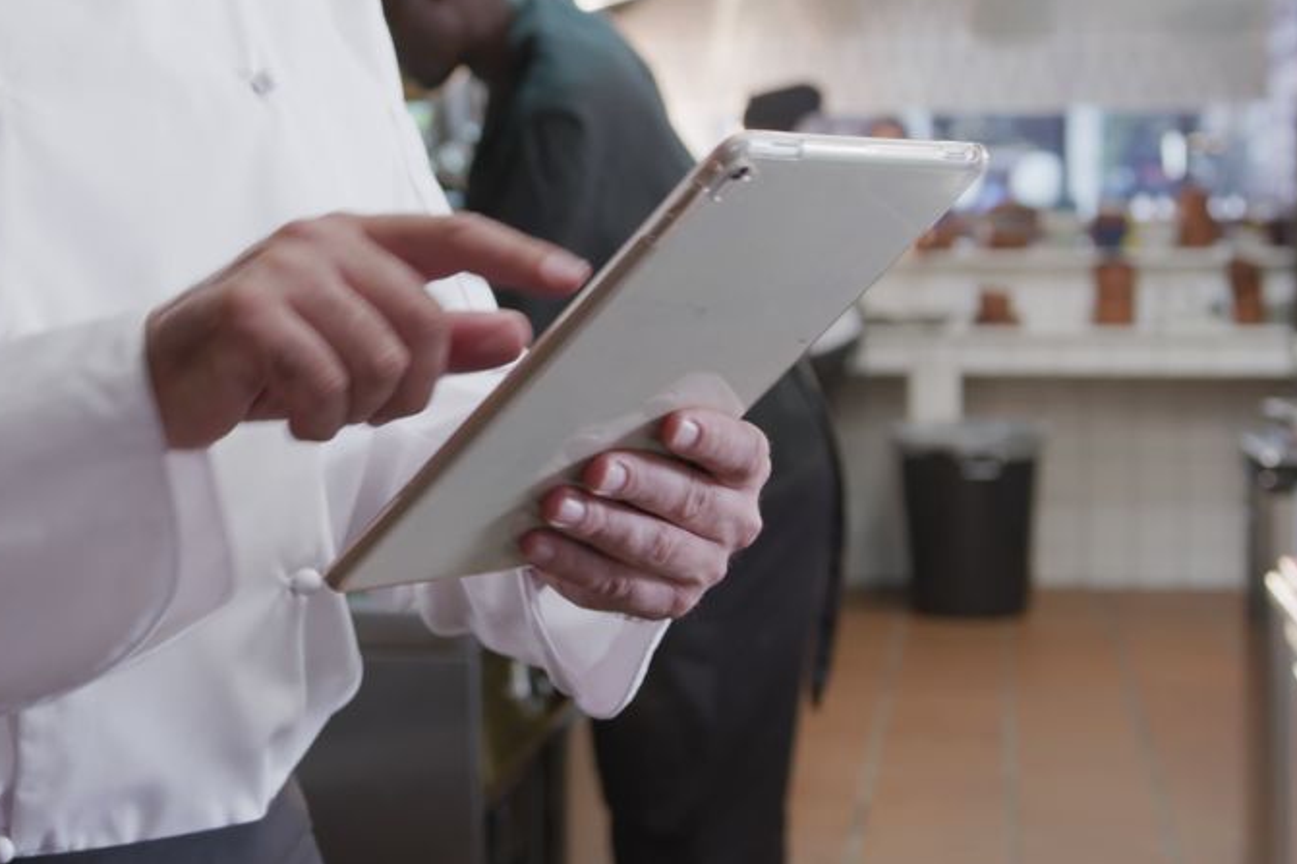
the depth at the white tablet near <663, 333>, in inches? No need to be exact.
Somewhere near 42 inches.
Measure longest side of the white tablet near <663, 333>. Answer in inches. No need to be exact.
It comes to about 10 inches.
